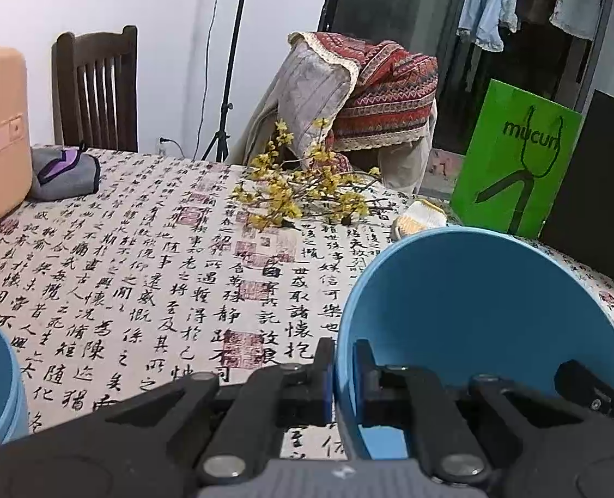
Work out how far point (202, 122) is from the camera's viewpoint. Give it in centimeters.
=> Maybe 188.0 cm.
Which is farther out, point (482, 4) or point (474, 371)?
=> The farther one is point (482, 4).
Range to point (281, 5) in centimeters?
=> The camera is 166.1 cm from point (281, 5).
